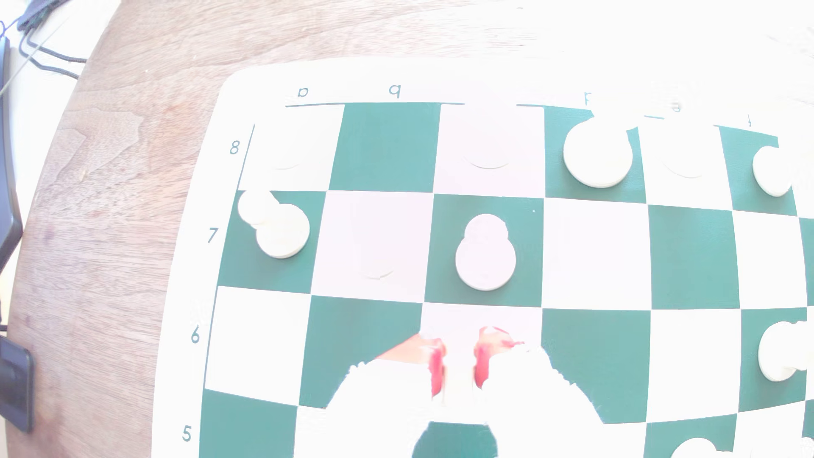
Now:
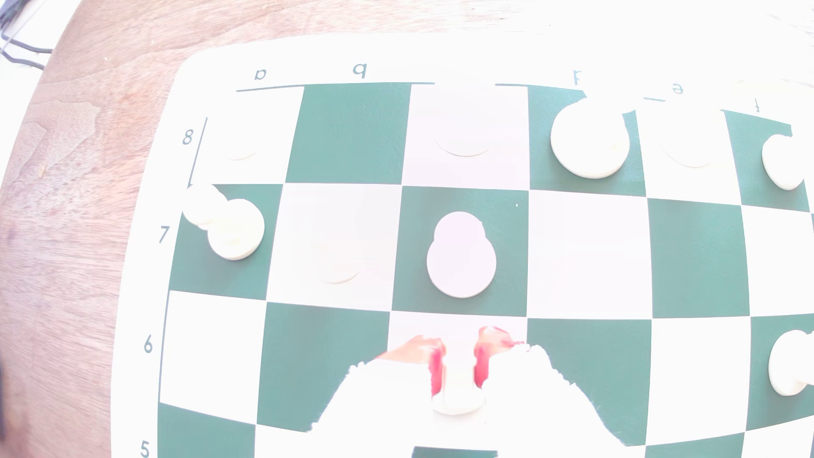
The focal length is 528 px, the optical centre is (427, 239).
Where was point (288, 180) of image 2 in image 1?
[330, 187]
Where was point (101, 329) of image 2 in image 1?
[147, 323]
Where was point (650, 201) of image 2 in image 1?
[650, 207]
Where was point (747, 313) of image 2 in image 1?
[737, 306]
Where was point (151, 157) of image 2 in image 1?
[198, 165]
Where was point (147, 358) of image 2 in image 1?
[194, 348]
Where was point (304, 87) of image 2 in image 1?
[344, 105]
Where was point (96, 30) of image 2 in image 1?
[133, 43]
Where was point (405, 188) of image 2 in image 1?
[436, 196]
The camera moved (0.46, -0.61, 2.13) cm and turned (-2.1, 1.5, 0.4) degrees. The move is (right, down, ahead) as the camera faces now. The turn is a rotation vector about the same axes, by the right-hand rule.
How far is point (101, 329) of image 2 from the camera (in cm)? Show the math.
Same point in image 1: (147, 323)
Lens distortion: too large to triangulate
Depth by eye ≈ 15.0 cm
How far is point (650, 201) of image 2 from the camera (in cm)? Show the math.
Same point in image 1: (650, 207)
Lens distortion: too large to triangulate
Depth by eye ≈ 14.7 cm
